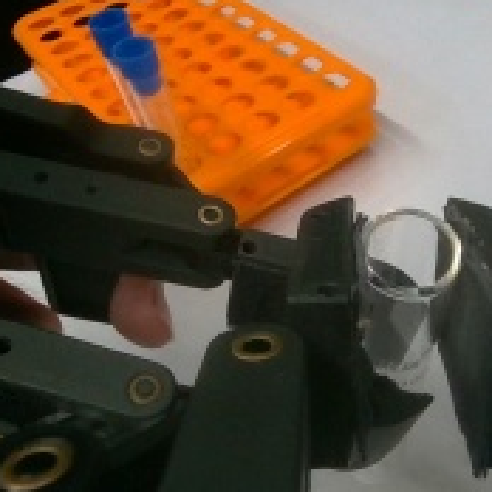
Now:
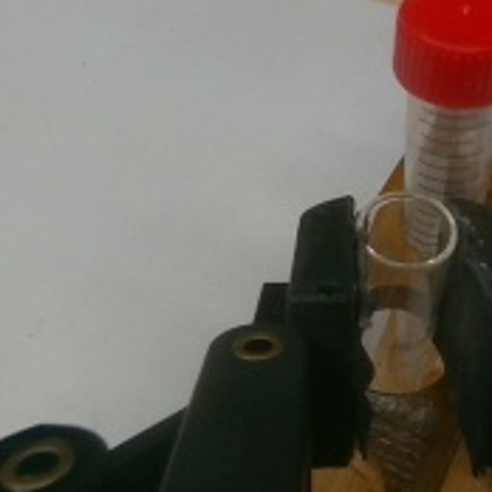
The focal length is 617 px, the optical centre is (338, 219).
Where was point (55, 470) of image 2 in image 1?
on the gripper
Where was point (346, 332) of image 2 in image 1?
on the gripper
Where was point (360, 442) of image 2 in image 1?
on the gripper
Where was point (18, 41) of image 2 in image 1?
out of view
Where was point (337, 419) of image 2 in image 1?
on the gripper
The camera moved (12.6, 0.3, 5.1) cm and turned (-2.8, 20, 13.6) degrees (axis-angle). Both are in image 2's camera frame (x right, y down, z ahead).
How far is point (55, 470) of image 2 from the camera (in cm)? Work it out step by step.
Same point in image 1: it moves with the camera, so can't triangulate
Depth ≈ 5.8 cm
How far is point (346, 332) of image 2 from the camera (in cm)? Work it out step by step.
Same point in image 1: it moves with the camera, so can't triangulate
Depth ≈ 7.4 cm
